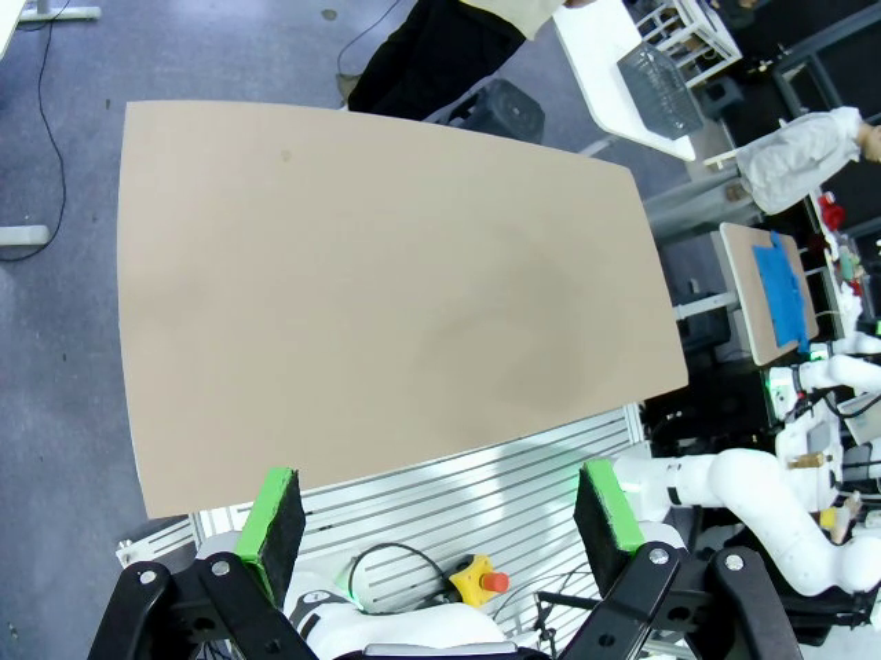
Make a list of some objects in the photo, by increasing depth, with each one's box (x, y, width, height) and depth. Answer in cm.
blue cloth: [753, 232, 56, 121]; 201.6 cm
white rack: [637, 0, 105, 88]; 287.2 cm

